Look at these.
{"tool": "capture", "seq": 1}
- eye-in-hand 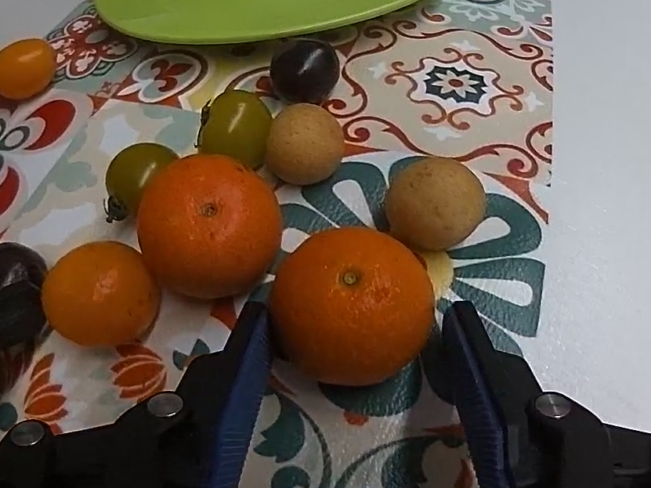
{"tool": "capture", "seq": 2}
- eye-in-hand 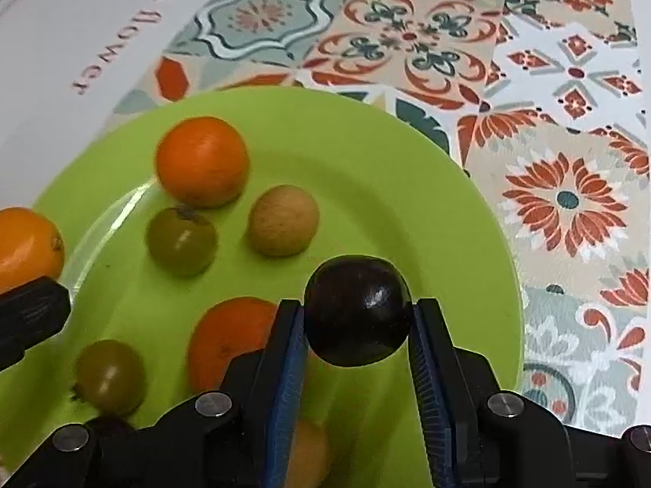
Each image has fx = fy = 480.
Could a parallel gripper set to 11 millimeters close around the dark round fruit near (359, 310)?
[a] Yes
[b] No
b
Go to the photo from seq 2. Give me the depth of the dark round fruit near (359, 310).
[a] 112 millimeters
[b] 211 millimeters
a
